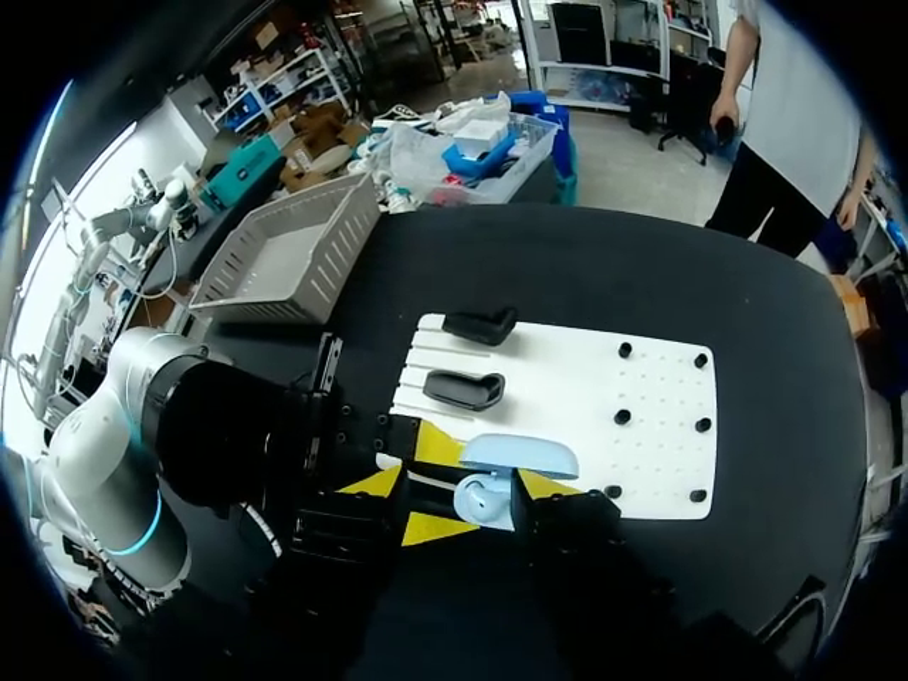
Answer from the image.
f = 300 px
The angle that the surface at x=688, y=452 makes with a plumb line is 89 degrees.
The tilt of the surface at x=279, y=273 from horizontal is 1 degree.
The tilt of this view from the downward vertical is 32 degrees.
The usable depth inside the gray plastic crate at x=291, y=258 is 7.9 centimeters.
